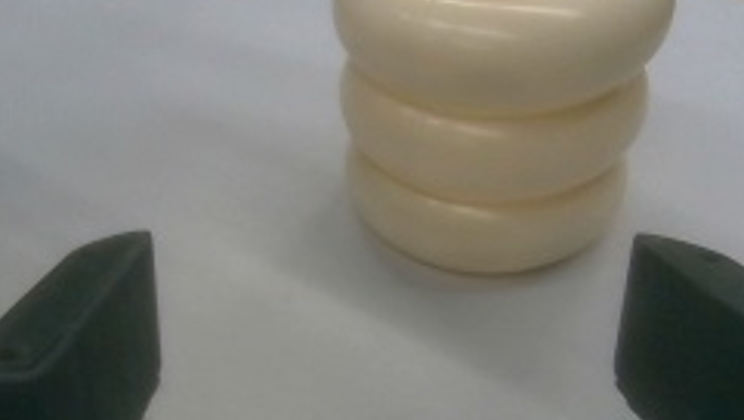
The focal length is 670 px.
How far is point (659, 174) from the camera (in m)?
0.27
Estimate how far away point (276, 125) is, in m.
0.32
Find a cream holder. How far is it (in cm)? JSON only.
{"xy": [464, 171], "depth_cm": 20.3}
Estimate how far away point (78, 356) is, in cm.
7.2
